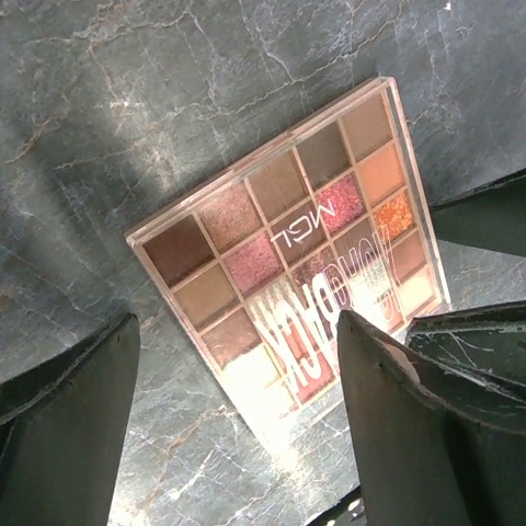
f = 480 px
> what sideways move puts the gripper in line with the square pink-brown eyeshadow palette?
Right by 2 cm
> Moving forward 2 cm along where it's aimed, does the hand stay short of the square pink-brown eyeshadow palette?
Yes
